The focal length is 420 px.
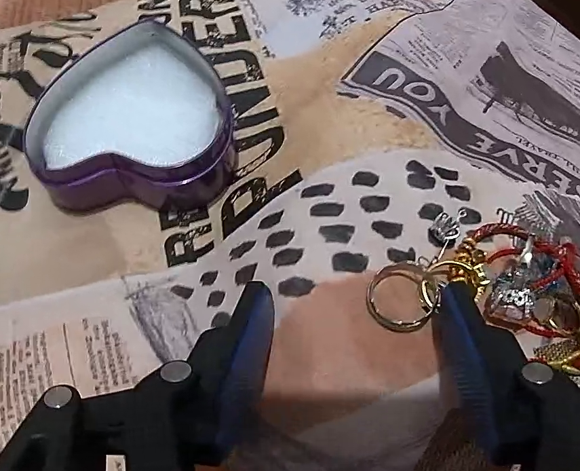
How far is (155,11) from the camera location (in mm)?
239

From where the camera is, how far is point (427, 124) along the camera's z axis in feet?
0.571

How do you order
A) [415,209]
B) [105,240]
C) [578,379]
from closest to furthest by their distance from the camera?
[578,379] → [415,209] → [105,240]

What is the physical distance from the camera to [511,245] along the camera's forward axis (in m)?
0.141

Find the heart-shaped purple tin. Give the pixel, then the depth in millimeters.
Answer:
(129, 120), 178 millimeters

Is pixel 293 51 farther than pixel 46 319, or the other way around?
pixel 293 51

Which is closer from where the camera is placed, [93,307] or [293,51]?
[93,307]

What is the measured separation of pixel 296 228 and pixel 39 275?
120mm

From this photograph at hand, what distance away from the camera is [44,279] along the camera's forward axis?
0.535 ft

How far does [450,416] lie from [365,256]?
0.196 feet

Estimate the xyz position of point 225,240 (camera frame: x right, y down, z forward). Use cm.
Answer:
(-2.6, 0.2, 17.0)

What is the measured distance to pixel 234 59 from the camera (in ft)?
0.753

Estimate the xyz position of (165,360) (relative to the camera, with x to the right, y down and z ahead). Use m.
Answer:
(-0.048, 0.048, 0.150)

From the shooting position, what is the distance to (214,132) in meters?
0.175

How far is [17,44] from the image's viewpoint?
0.244 meters

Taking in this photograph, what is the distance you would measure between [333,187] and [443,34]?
0.471 ft

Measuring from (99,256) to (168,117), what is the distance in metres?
0.069

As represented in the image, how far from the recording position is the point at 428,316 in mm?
124

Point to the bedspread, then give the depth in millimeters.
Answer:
(72, 361), 143 millimeters
